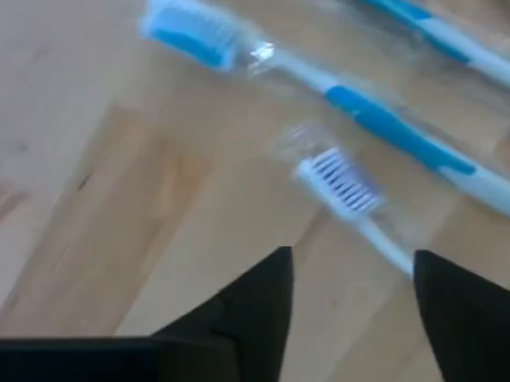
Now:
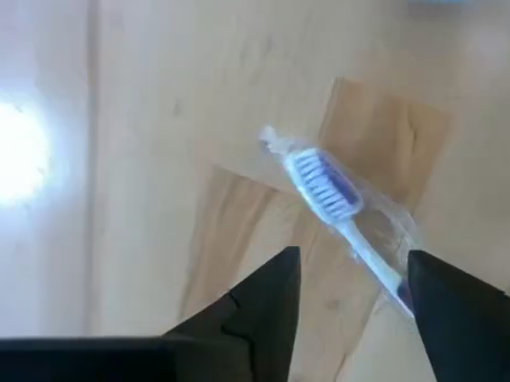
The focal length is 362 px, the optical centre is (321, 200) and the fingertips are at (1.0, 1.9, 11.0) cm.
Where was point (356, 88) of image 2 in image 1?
[129, 117]
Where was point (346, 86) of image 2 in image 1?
[120, 111]
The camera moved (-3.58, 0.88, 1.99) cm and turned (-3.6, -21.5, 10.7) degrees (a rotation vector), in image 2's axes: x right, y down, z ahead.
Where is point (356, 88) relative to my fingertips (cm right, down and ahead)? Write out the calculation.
In image 1: (129, 117)
Lens distortion: small
Without the rotation = (129, 117) rotated by (3.6, 21.5, -10.7) degrees = (266, 125)
Parallax in x = 266 − 356 = -90 px
Pixels from centre = 266 − 321 = -55 px
Depth = (focal length × move right − pixels from centre × move ahead) / parallax = (362 × (-3.58) − (-55) × 1.99) / (-90) = (-1295.96 − (-109.45)) / (-90) = -1186.51 / (-90) = 13.2 cm
Right of the camera = (x − centre x) × depth / focal length = (356 − 321) × 13.2 / 362 = 1.3 cm
Down from the camera = (y − centre y) × depth / focal length = (88 − 200) × 13.2 / 362 = -4.1 cm
Offset = (right, down, depth) − fingertips = (1.3, -4.1, 13.2) − (1.0, 1.9, 11.0) = (0.3, -6.0, 2.2) cm
Between the fingers? no
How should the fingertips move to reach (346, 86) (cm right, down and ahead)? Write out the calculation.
In image 1: (120, 111)
Lens distortion: small
Without the rotation = (120, 111) rotated by (3.6, 21.5, -10.7) degrees = (258, 122)
Parallax in x = 258 − 346 = -88 px
Pixels from centre = 258 − 321 = -63 px
Depth = (focal length × move right − pixels from centre × move ahead) / parallax = (362 × (-3.58) − (-63) × 1.99) / (-88) = (-1295.96 − (-125.37)) / (-88) = -1170.59 / (-88) = 13.3 cm
Right of the camera = (x − centre x) × depth / focal length = (346 − 321) × 13.3 / 362 = 0.9 cm
Down from the camera = (y − centre y) × depth / focal length = (86 − 200) × 13.3 / 362 = -4.2 cm
Offset = (right, down, depth) − fingertips = (0.9, -4.2, 13.3) − (1.0, 1.9, 11.0) = (-0.1, -6.1, 2.3) cm
Between the fingers? no
